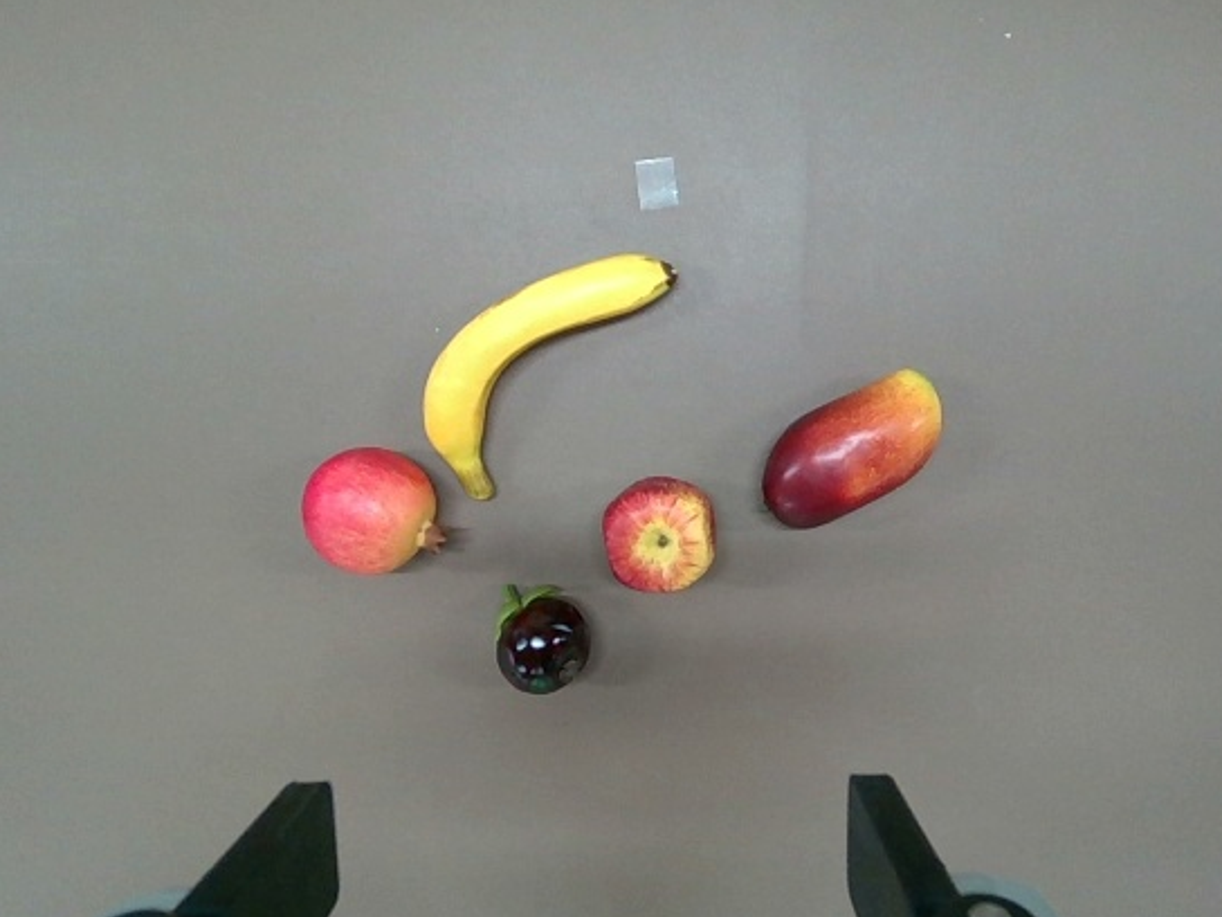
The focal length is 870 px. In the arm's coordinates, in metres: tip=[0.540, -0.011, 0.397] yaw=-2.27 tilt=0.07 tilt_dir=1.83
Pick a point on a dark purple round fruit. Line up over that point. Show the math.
Dark purple round fruit: pixel (542, 648)
Where the gripper would land: (659, 484)
Gap right in the picture ≈ -0.074 m
Gap up in the picture ≈ -0.099 m
Picture right, in the arm's axes = (cos(yaw), sin(yaw)) = (cos(-2.27), sin(-2.27)) = (-0.644, -0.765)
Picture up, in the arm's axes = (-sin(yaw), cos(yaw)) = (0.765, -0.644)
Move = gap right * picture right + gap up * picture up = -0.074 * (-0.644, -0.765) + (-0.099) * (0.765, -0.644) = (-0.028, 0.120) m
Goal = tip + move = (0.540, -0.011) + (-0.028, 0.120) = (0.512, 0.109) m
Length of the move = sqrt((-0.028)^2 + 0.120^2) = 0.123 m
Lined up before the move (within 0.02 m)? 0.123 >= 0.02, so no
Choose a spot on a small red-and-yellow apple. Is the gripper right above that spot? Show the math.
Small red-and-yellow apple: pixel (657, 524)
Where the gripper would land: (659, 484)
Gap right in the picture ≈ -0.002 m
Gap up in the picture ≈ -0.021 m
Picture right, in the arm's axes = (cos(yaw), sin(yaw)) = (cos(-2.27), sin(-2.27)) = (-0.644, -0.765)
Picture up, in the arm's axes = (-sin(yaw), cos(yaw)) = (0.765, -0.644)
Move = gap right * picture right + gap up * picture up = -0.002 * (-0.644, -0.765) + (-0.021) * (0.765, -0.644) = (-0.015, 0.015) m
Goal = tip + move = (0.540, -0.011) + (-0.015, 0.015) = (0.525, 0.004) m
Length of the move = sqrt((-0.015)^2 + 0.015^2) = 0.021 m
Lined up (within 0.02 m)? 0.021 >= 0.02, so no
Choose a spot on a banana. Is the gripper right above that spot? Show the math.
Banana: pixel (596, 291)
Where the gripper would land: (659, 484)
Gap right in the picture ≈ -0.036 m
Gap up in the picture ≈ 0.115 m
Picture right, in the arm's axes = (cos(yaw), sin(yaw)) = (cos(-2.27), sin(-2.27)) = (-0.644, -0.765)
Picture up, in the arm's axes = (-sin(yaw), cos(yaw)) = (0.765, -0.644)
Move = gap right * picture right + gap up * picture up = -0.036 * (-0.644, -0.765) + 0.115 * (0.765, -0.644) = (0.111, -0.047) m
Goal = tip + move = (0.540, -0.011) + (0.111, -0.047) = (0.651, -0.058) m
Length of the move = sqrt(0.111^2 + (-0.047)^2) = 0.121 m
Lined up (within 0.02 m)? 0.121 >= 0.02, so no
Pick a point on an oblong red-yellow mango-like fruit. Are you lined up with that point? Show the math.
Oblong red-yellow mango-like fruit: pixel (865, 441)
Where the gripper would land: (659, 484)
Gap right in the picture ≈ 0.119 m
Gap up in the picture ≈ 0.024 m
Picture right, in the arm's axes = (cos(yaw), sin(yaw)) = (cos(-2.27), sin(-2.27)) = (-0.644, -0.765)
Picture up, in the arm's axes = (-sin(yaw), cos(yaw)) = (0.765, -0.644)
Move = gap right * picture right + gap up * picture up = 0.119 * (-0.644, -0.765) + 0.024 * (0.765, -0.644) = (-0.058, -0.106) m
Goal = tip + move = (0.540, -0.011) + (-0.058, -0.106) = (0.482, -0.117) m
Length of the move = sqrt((-0.058)^2 + (-0.106)^2) = 0.121 m
Lined up (within 0.02 m)? 0.121 >= 0.02, so no
